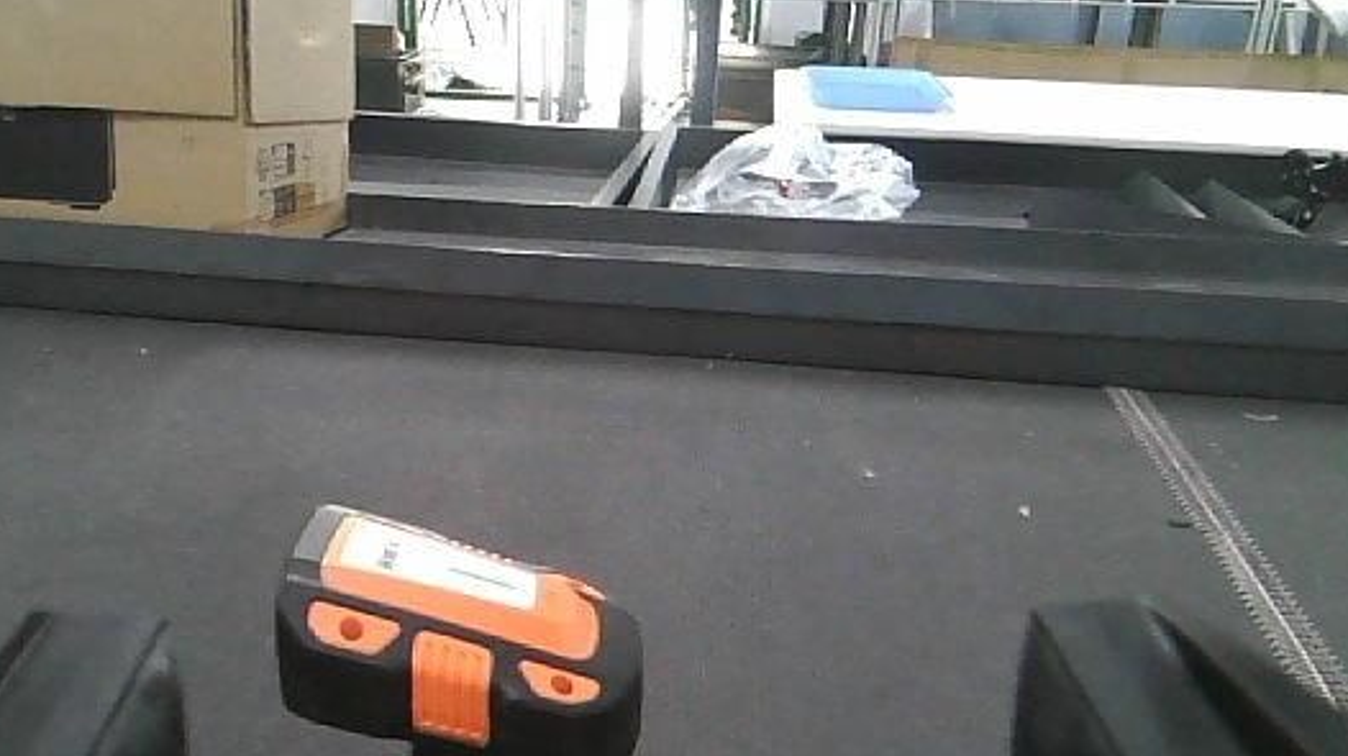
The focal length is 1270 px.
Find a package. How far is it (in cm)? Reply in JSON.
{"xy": [782, 170], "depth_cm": 168.5}
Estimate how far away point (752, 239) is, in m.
1.203
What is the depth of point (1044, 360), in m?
0.947
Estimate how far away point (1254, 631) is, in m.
0.644
